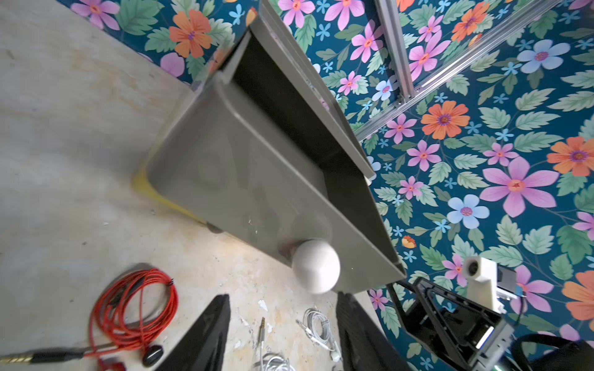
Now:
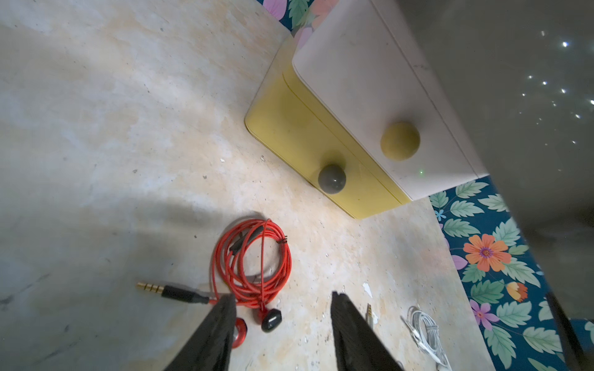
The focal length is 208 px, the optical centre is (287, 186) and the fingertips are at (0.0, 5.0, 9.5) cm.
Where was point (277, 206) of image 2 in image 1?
[168, 253]
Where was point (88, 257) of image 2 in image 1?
out of view
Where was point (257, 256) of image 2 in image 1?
[141, 303]
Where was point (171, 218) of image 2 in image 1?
[43, 289]
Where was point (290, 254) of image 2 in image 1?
[177, 294]
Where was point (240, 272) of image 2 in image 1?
[120, 322]
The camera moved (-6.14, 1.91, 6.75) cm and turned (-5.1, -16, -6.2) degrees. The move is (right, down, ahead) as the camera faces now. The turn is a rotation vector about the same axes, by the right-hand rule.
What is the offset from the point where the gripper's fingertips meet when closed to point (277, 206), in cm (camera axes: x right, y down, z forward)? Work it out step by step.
Match in image 1: (168, 253)
Lens distortion: small
Corrected for the turn = (168, 253) rotated by (5.1, 16, 6.2) degrees = (233, 218)
Shift in x = 233 - 277 = -44 px
Pixels from centre = 233 - 287 = -54 px
Depth = (focal length * move right - pixels from centre * move ahead) / shift = (208 * (-6.14) - (-54) * 6.75) / (-44) = (-1277.12 - (-364.5)) / (-44) = -912.62 / (-44) = 20.7 cm
Right of the camera = (x - centre x) * depth / focal length = (277 - 287) * 20.7 / 208 = -1.0 cm
Down from the camera = (y - centre y) * depth / focal length = (206 - 186) * 20.7 / 208 = 2.0 cm
From the fingertips = (right, down, depth) - fingertips = (-1.0, 2.0, 20.7) - (0.0, 5.0, 9.5) = (-1.0, -3.0, 11.2) cm
If I closed now, would that point be between the fingertips? no
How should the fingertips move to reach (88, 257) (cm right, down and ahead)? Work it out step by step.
Match in image 1: out of view, so can't triangulate
Depth by eye: about 10.5 cm
Right of the camera: about -10.1 cm
Down from the camera: about 3.3 cm
From the fingertips = (right, down, depth) - fingertips = (-10.1, 3.3, 10.5) - (0.0, 5.0, 9.5) = (-10.1, -1.7, 1.0) cm
If I closed now, would that point be between the fingertips? no
